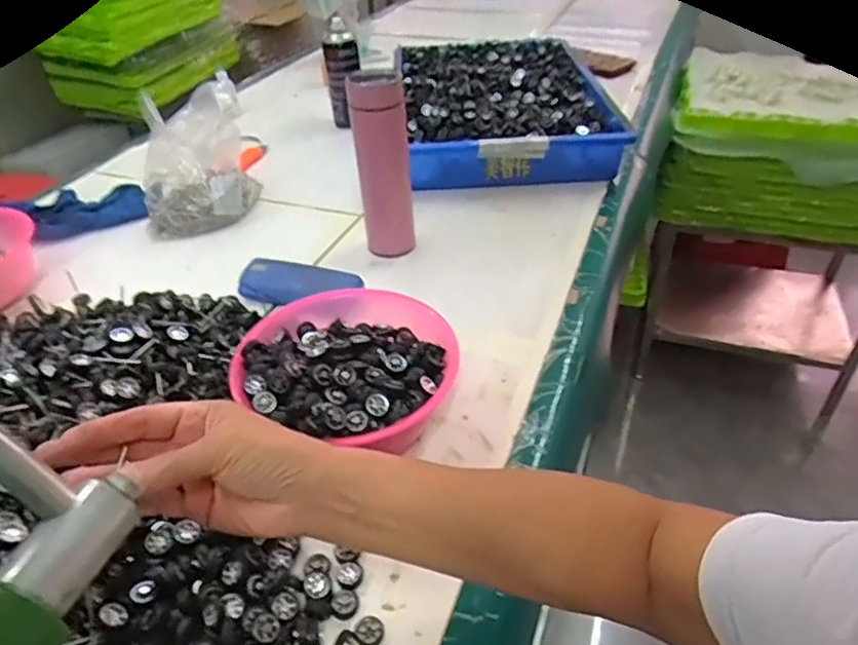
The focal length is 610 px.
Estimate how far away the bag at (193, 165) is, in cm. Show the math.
Endpoints: (142, 92), (181, 238)
Real size ≈ 22.6 cm
Size in the image = sqrt((181 - 142)^2 + (238 - 92)^2) = 151 px
Distance = focal length * real size / size in the image = 610 * 22.6 / 151 = 91.3 cm
